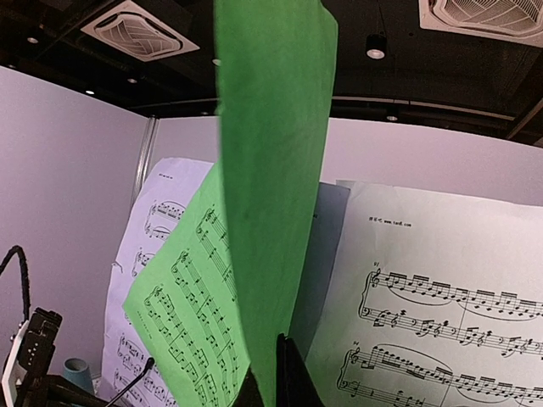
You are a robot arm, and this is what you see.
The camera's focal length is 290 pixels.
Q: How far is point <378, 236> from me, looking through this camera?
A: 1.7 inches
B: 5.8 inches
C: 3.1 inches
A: B
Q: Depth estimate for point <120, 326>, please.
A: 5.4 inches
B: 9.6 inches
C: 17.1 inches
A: B
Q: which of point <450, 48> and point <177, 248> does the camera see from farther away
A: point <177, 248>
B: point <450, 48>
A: B
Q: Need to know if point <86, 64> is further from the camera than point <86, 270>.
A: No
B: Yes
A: B
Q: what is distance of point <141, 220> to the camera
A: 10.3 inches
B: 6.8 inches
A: A
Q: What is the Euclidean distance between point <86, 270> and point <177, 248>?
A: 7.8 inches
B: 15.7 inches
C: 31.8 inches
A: C
